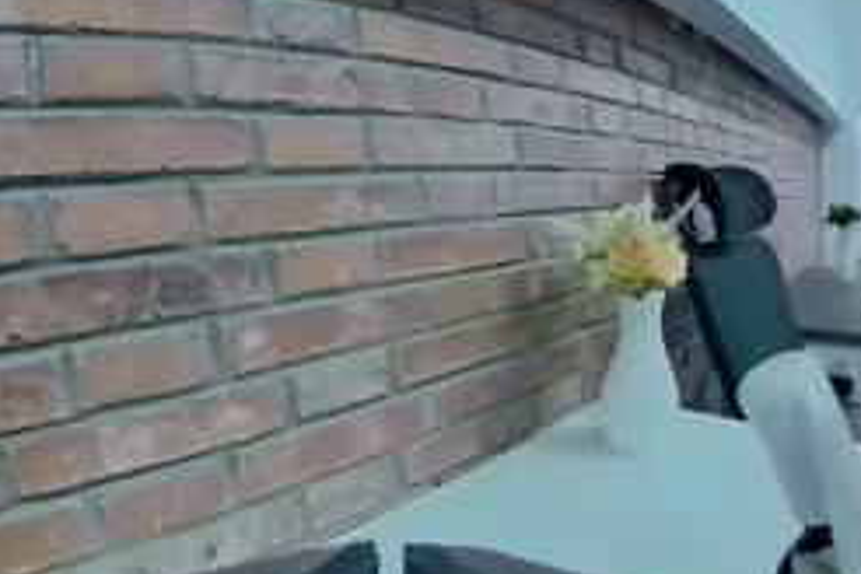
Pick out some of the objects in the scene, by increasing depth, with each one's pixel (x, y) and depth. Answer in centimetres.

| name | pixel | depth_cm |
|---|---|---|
| yellow flower bouquet | [628, 253] | 56.0 |
| white flower vase | [638, 393] | 61.6 |

